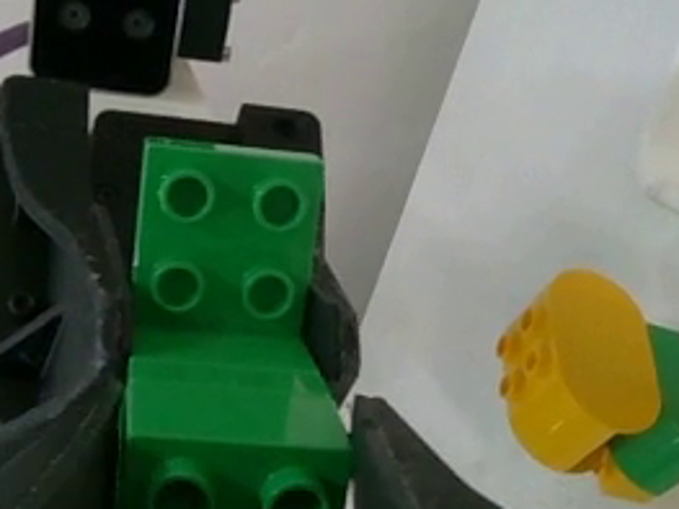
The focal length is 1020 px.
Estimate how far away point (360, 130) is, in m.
0.786
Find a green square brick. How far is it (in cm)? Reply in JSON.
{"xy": [225, 213], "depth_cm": 17.9}
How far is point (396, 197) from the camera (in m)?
0.808
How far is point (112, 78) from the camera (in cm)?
29.4
